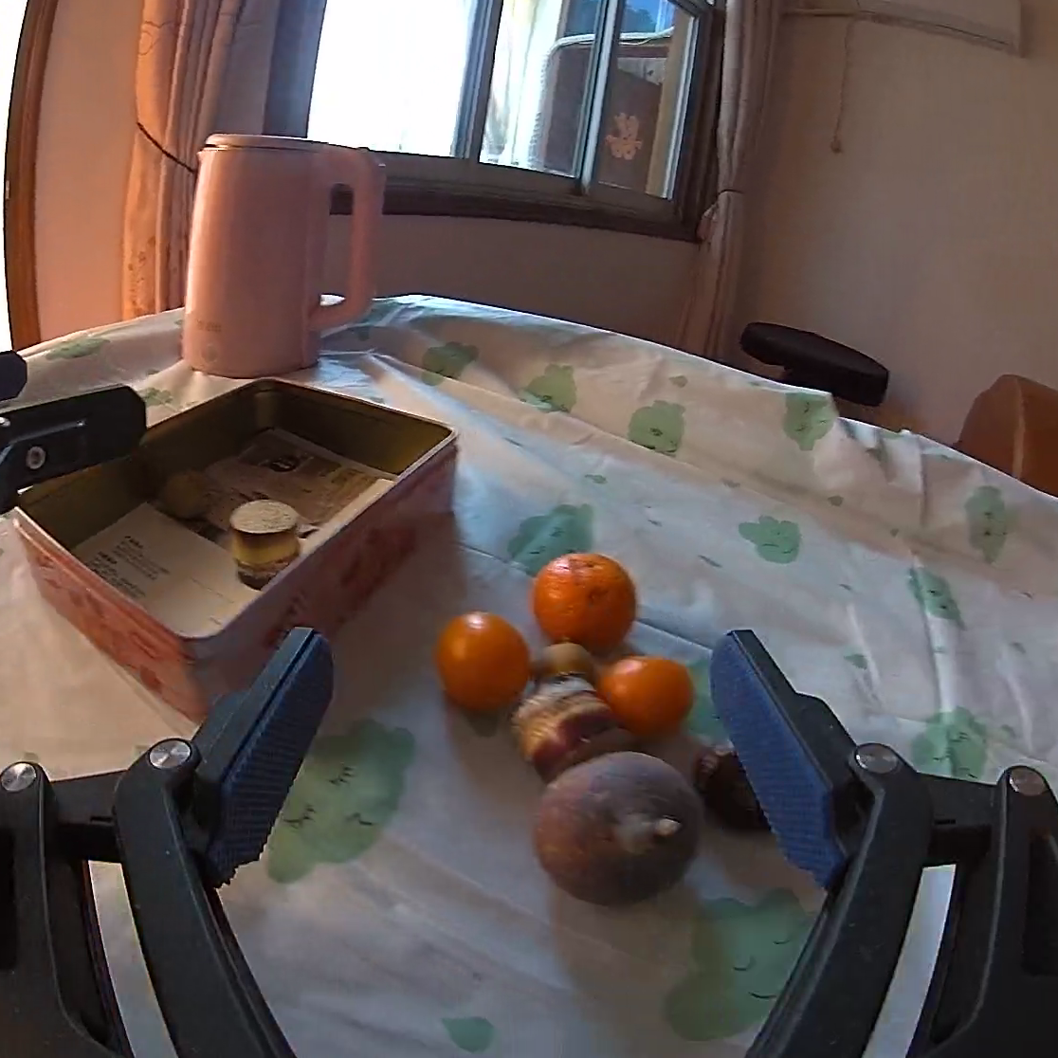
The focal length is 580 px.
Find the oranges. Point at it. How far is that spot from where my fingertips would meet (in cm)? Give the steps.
Where the fingertips would meet: pixel (522, 639), depth ≈ 12.9 cm
Oranges: pixel (585, 598), depth ≈ 23.1 cm
Ahead = object depth - fingertip depth = 23.1 - 12.9 = 10.2 cm
Right of the fingertips ≈ 2.6 cm
Down from the fingertips ≈ 1.2 cm
Straight-line distance = √(ahead² + right² + down²) = √(10.2² + 2.6² + 1.2²) = 10.6 cm
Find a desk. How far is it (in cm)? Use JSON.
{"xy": [843, 488], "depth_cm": 38.4}
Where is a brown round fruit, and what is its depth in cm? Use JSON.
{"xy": [618, 827], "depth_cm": 13.0}
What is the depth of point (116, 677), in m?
0.182
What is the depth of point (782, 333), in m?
2.030
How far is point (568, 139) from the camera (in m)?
1.703
